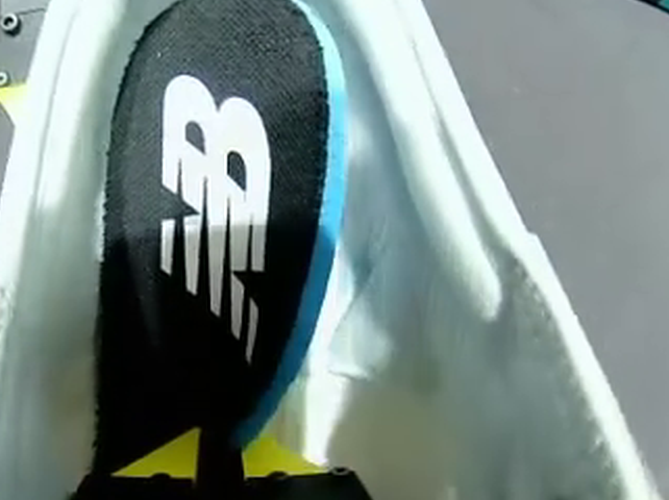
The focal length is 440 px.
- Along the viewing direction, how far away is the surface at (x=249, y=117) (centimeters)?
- Roughly 9.3 centimeters.
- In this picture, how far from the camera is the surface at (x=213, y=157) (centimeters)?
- 9.3 centimeters.
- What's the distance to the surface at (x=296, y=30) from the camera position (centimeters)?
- Close to 9.0 centimeters.
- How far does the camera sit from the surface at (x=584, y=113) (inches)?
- Close to 8.0 inches.
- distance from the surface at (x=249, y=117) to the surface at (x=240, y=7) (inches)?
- About 1.0 inches.
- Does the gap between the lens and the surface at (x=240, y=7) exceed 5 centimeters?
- Yep.
